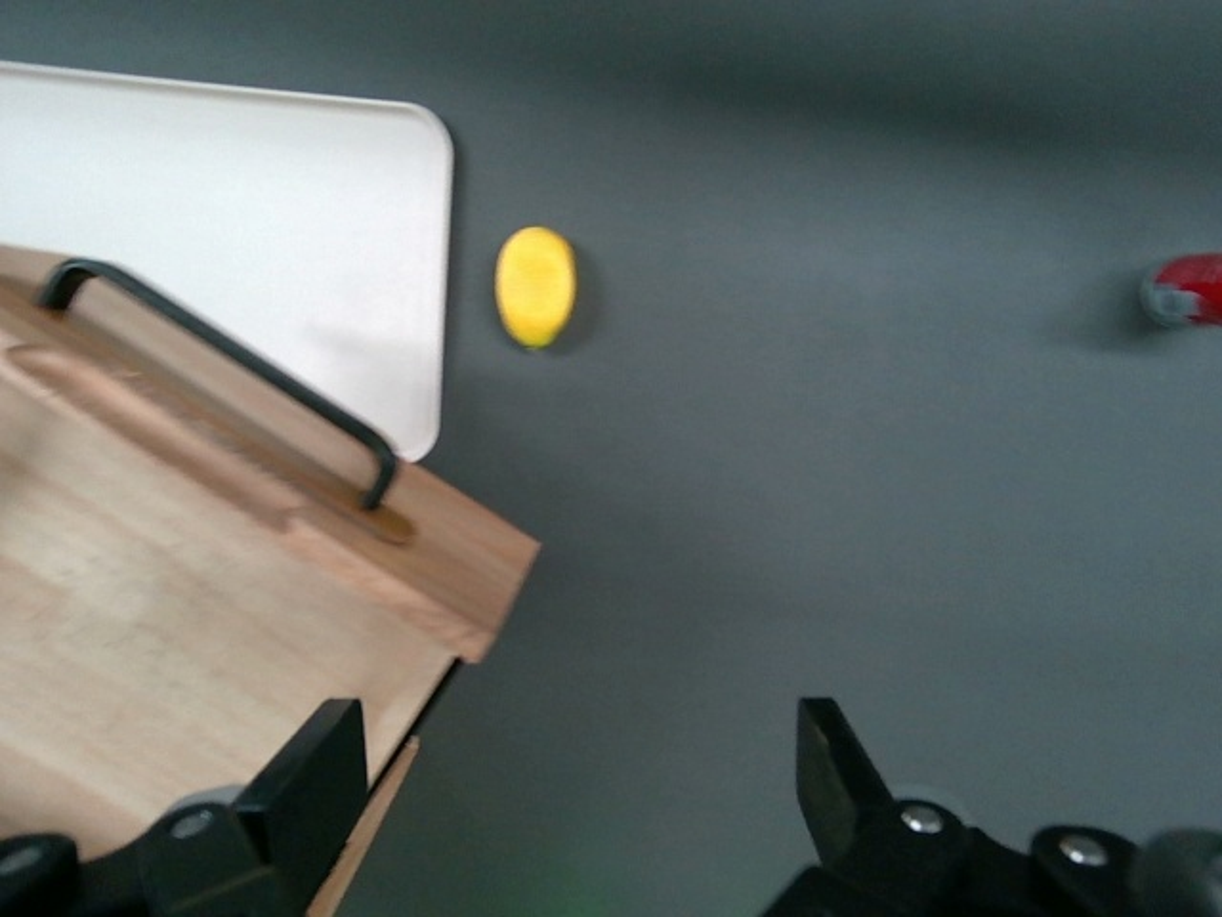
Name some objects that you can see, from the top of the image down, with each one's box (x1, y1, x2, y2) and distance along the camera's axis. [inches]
white tray: [0, 61, 453, 460]; 21.8 in
yellow oval object: [495, 227, 577, 350]; 20.5 in
wooden box: [0, 248, 537, 858]; 15.5 in

